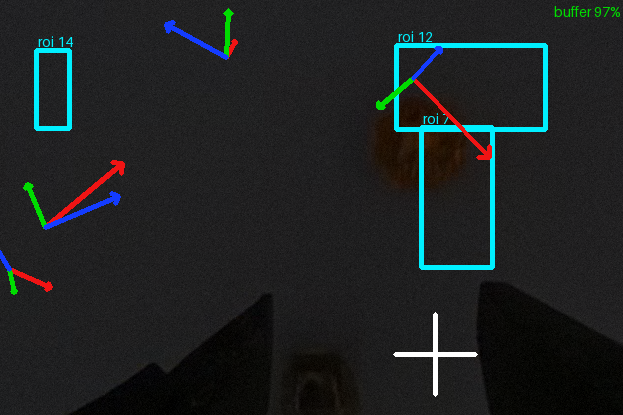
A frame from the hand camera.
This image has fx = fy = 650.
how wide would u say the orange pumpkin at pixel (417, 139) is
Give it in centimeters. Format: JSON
{"estimate_cm": 2.3}

